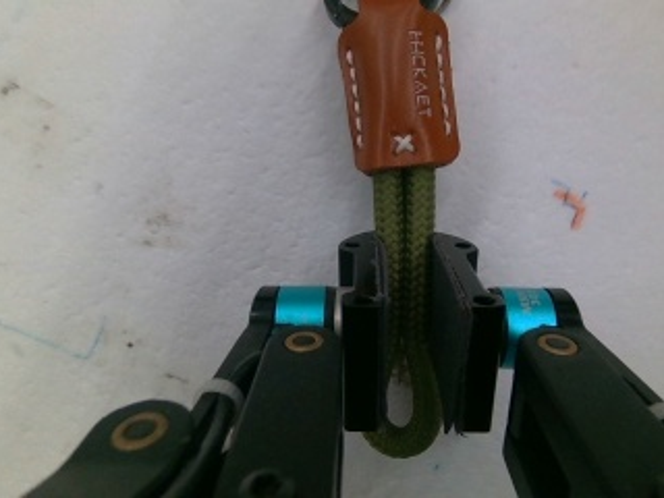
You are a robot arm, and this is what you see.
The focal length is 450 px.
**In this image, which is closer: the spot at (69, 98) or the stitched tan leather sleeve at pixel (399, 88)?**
stitched tan leather sleeve at pixel (399, 88)

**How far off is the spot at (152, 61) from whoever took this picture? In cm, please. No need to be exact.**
12

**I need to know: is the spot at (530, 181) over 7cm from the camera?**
Yep.

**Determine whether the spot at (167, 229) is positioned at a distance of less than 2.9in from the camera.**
Nope.

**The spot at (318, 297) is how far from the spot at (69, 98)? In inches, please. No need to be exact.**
4

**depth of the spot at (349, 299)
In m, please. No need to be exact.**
0.07

